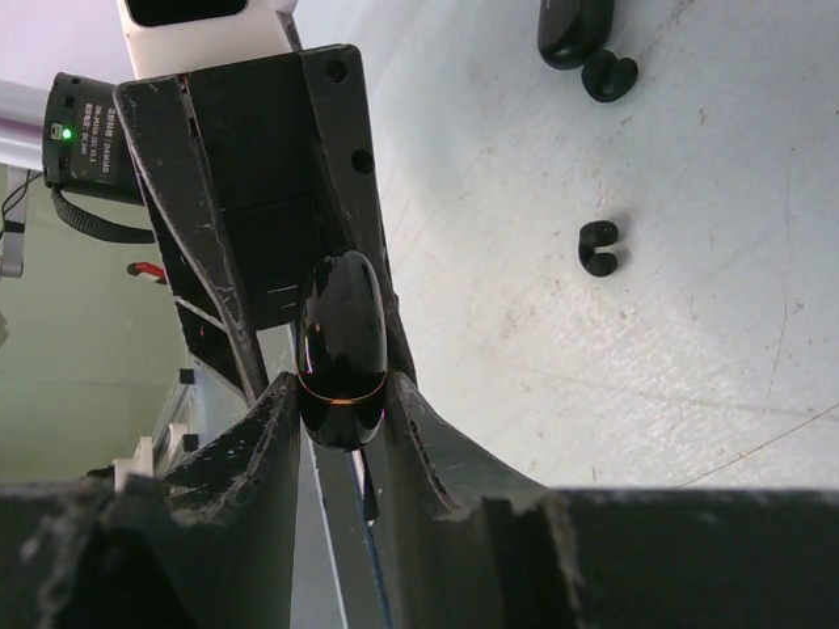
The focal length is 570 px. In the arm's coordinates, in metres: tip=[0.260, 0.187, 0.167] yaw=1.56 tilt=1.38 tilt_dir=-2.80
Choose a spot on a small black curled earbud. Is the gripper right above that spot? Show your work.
Small black curled earbud: pixel (601, 229)
Going straight down, the gripper lands at: (703, 412)
Offset right in the picture ≈ -0.025 m
Offset up in the picture ≈ 0.087 m
Picture right, in the arm's axes = (cos(yaw), sin(yaw)) = (cos(1.56), sin(1.56)) = (0.011, 1.000)
Picture up, in the arm's axes = (-sin(yaw), cos(yaw)) = (-1.000, 0.011)
Move = offset right × picture right + offset up × picture up = -0.025 × (0.011, 1.000) + 0.087 × (-1.000, 0.011) = (-0.087, -0.024) m
Goal = tip + move = (0.260, 0.187) + (-0.087, -0.024) = (0.173, 0.163) m
Distance to move = √((-0.087)² + (-0.024)²) = 0.090 m
Lined up (within 0.02 m)? 0.090 ≥ 0.02, so no
